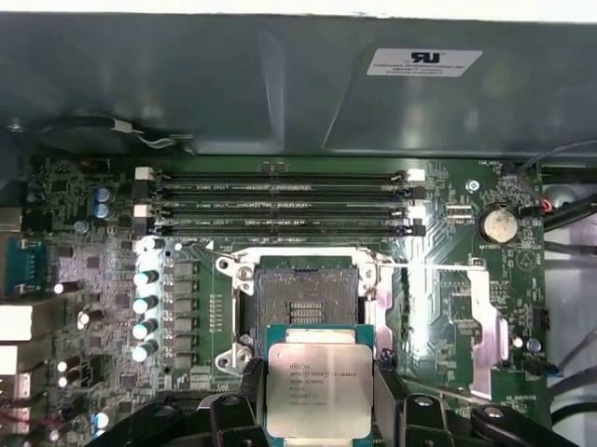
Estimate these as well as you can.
**Need depth of the point at (130, 363) from the camera.**
Roughly 209 millimetres.

**does the camera sit more than 200 millimetres from the point at (21, 84)
Write 1 for yes and 0 for no.**
0

**What depth would a depth sensor at the camera report for the point at (27, 386)?**
Roughly 193 millimetres.

**camera distance: the point at (98, 89) less than the point at (322, 15)? Write 1 for yes and 0 for no.**
0

**Give the depth of the point at (46, 426) relative to the camera.**
Roughly 201 millimetres.

